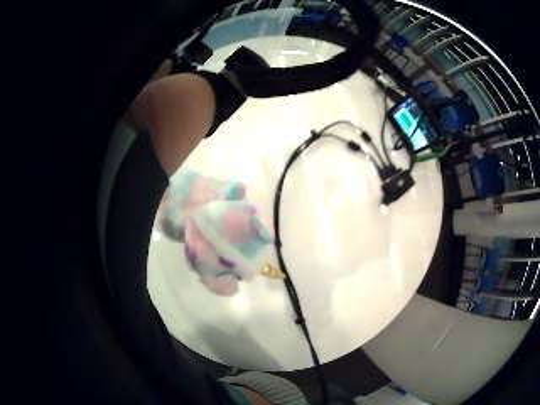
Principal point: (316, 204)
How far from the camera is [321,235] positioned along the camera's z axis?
19.8 centimetres

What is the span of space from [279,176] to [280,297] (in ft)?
0.592

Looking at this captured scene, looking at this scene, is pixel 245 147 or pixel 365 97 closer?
pixel 245 147

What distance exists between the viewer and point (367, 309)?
208mm

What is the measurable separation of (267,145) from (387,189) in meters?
0.206

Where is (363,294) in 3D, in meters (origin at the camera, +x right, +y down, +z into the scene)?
(0.086, 0.165, 0.208)

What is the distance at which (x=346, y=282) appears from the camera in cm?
20.1

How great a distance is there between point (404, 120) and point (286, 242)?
1.140 feet

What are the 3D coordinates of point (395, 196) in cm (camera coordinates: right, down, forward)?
(13.7, -1.3, 21.5)

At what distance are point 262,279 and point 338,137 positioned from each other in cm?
25.1

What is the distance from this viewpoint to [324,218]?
20.2 cm

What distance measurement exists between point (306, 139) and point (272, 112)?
0.259ft

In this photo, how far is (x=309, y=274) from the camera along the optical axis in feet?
0.618

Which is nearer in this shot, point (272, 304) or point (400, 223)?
point (272, 304)

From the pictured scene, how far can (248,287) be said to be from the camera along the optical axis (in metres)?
0.160

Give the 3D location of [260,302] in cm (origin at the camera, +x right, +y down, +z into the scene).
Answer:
(-8.5, 15.0, 16.3)

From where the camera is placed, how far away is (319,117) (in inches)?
8.54

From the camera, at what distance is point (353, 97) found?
0.248 meters

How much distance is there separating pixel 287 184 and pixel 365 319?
0.300m

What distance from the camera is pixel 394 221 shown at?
0.239 meters

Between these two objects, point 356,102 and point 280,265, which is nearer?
point 280,265
